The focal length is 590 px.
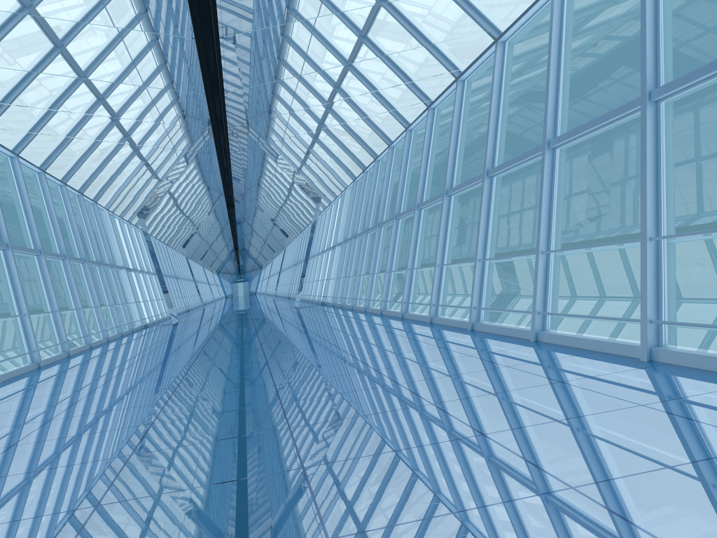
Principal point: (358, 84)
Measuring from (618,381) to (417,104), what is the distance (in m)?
9.16

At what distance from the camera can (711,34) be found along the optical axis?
48.9 m

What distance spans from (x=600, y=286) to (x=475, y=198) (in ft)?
37.8

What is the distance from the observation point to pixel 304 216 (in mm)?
31480

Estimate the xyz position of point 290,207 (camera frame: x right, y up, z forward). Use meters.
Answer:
(-2.89, -5.27, 25.33)

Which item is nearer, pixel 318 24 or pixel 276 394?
pixel 276 394

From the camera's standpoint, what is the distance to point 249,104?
9185mm

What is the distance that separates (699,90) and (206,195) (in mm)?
43176

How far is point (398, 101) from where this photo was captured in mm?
12319

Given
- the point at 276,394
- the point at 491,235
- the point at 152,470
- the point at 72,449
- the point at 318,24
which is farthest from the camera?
the point at 491,235

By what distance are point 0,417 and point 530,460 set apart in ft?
18.0

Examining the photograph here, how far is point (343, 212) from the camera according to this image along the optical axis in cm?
2469

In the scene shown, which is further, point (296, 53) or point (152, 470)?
point (296, 53)

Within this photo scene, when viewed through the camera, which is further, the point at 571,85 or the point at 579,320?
the point at 571,85

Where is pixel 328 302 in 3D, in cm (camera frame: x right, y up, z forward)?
(-115, -844, 2287)

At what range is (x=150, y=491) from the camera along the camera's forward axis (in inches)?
119

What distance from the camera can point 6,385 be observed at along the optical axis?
8532 mm

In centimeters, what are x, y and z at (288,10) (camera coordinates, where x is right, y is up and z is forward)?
(-76, 79, 638)

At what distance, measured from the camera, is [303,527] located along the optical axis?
2.35 metres

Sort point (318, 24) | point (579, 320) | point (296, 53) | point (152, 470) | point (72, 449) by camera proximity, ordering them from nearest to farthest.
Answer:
1. point (152, 470)
2. point (72, 449)
3. point (318, 24)
4. point (296, 53)
5. point (579, 320)

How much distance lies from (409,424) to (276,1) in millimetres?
3968

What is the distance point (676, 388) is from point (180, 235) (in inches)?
1239

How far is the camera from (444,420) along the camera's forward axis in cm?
371
